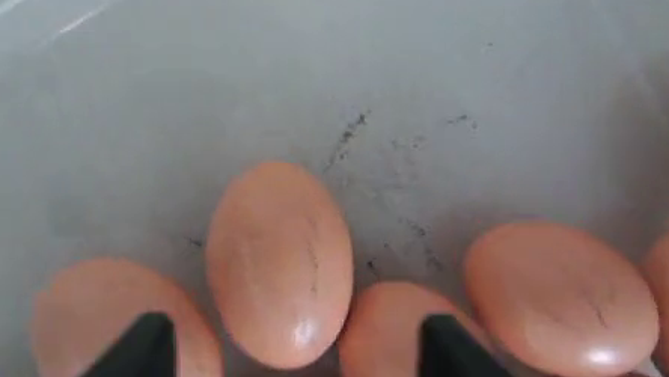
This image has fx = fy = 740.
the egg at 281,266 - width (cm)	4.1
